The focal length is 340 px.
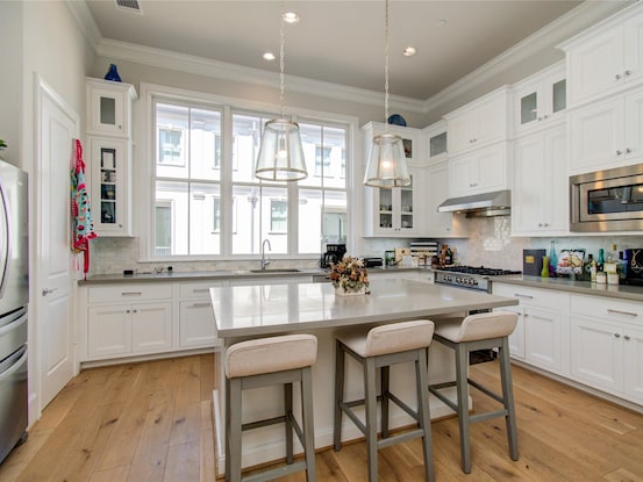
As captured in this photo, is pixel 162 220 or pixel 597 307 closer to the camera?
pixel 597 307

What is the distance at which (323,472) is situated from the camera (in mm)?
1832

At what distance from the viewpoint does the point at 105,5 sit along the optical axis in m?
3.14

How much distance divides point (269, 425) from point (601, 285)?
2840mm

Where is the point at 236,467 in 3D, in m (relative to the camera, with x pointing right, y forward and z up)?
(-0.36, 1.44, -0.95)

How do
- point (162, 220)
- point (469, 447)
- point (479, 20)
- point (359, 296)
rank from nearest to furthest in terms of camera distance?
point (469, 447), point (359, 296), point (479, 20), point (162, 220)

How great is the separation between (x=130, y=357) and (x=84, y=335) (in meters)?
0.47

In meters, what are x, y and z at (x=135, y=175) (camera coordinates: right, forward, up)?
(-2.10, 3.88, 0.74)

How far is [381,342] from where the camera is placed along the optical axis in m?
1.67

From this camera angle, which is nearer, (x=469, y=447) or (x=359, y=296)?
(x=469, y=447)

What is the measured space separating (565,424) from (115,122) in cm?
464

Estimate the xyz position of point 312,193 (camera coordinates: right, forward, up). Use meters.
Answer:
(-0.12, 4.69, 0.66)

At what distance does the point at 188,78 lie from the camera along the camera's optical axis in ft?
13.3

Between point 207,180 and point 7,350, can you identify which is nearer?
point 7,350

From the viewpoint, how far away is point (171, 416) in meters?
2.45

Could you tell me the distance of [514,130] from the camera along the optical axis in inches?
140

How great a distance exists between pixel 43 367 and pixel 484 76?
530 centimetres

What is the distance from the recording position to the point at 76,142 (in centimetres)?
311

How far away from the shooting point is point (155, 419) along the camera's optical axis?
2.40 m

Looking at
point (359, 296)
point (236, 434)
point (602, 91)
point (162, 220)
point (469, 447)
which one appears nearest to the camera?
point (236, 434)

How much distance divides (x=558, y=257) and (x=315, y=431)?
291 cm

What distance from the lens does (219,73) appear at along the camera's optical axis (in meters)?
4.16

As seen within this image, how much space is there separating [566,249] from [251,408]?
3289 millimetres
